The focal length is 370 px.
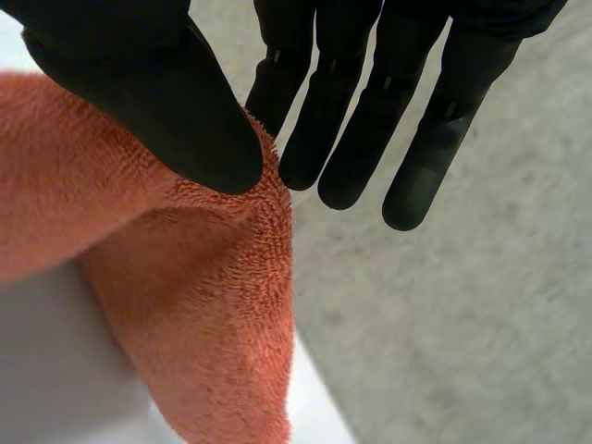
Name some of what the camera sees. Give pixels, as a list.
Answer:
- towel (186, 306)

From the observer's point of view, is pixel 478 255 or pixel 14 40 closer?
pixel 14 40

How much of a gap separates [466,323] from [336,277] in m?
0.21

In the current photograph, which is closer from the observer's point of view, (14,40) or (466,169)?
(14,40)

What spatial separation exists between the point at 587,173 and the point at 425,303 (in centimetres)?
29.9

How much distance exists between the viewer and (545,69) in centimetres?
55.2

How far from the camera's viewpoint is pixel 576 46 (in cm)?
54.2

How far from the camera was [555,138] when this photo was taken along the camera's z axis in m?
0.54

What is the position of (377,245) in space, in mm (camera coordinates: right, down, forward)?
(142, 44, 609)

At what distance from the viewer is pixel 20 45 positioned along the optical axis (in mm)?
417

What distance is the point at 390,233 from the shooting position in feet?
1.98

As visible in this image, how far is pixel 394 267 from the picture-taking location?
0.60 m

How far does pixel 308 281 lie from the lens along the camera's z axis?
64.2cm

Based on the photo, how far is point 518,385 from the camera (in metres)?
0.52

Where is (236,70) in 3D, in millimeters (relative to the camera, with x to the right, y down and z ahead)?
(-114, -301, 737)

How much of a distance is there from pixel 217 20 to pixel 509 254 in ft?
2.33

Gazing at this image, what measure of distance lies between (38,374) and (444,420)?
545 millimetres
